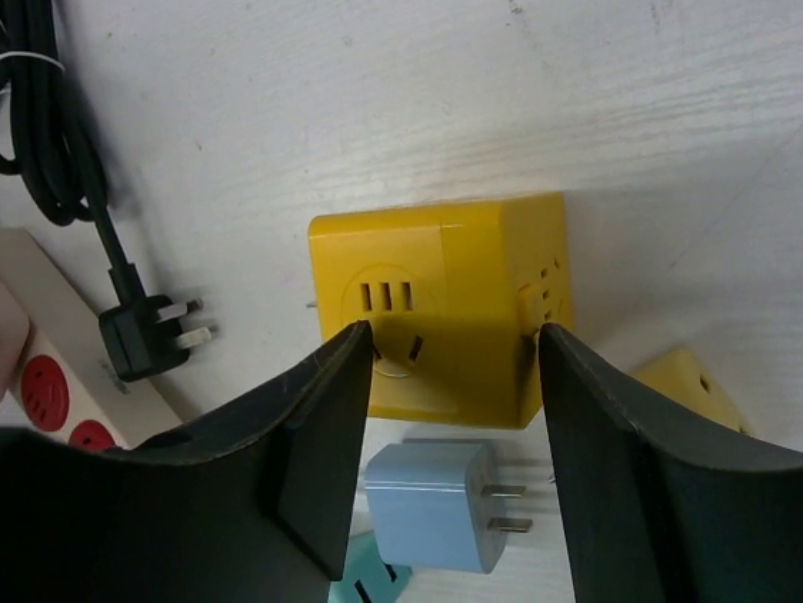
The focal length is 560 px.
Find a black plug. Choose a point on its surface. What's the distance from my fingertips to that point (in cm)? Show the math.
Where the fingertips would meet: at (454, 336), depth ≈ 14.9 cm
Black plug: at (149, 345), depth ≈ 24.3 cm
Ahead = object depth − fingertip depth = 24.3 − 14.9 = 9.4 cm
Right of the fingertips ≈ -13.4 cm
Down from the fingertips ≈ 1.5 cm
Straight-line distance = √(ahead² + right² + down²) = √(9.4² + (-13.4)² + 1.5²) = 16.4 cm
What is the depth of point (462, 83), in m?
0.192
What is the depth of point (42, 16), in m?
0.259
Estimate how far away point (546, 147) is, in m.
0.184
